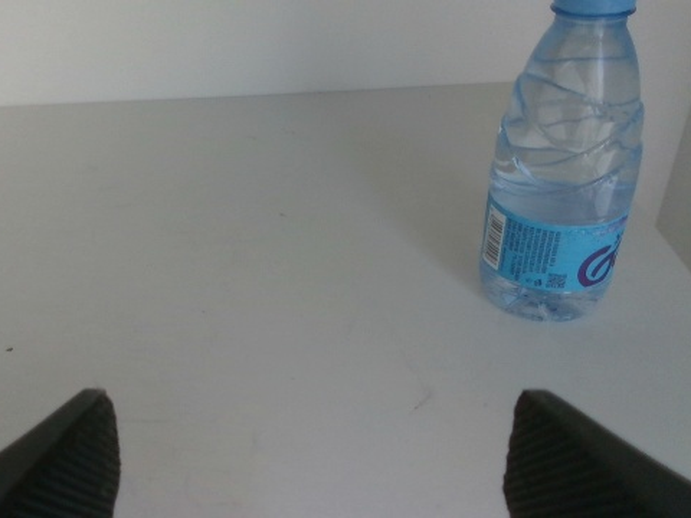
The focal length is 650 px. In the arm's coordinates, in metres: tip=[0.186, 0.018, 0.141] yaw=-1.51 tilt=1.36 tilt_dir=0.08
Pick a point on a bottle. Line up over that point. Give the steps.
Bottle: pixel (570, 131)
Where the gripper would land: below the image
Offset right in the image ≈ 0.114 m
Offset up in the image ≈ 0.183 m
Image right, in the arm's axes = (cos(yaw), sin(yaw)) = (cos(-1.51), sin(-1.51)) = (0.061, -0.998)
Image up, in the arm's axes = (-sin(yaw), cos(yaw)) = (0.998, 0.061)
Move = offset right × image right + offset up × image up = 0.114 × (0.061, -0.998) + 0.183 × (0.998, 0.061) = (0.190, -0.103) m
Goal = tip + move = (0.186, 0.018) + (0.190, -0.103) = (0.376, -0.085) m
Distance to move = √(0.190² + (-0.103)²) = 0.216 m
Lined up before the move (within 0.02 m)? 0.216 ≥ 0.02, so no
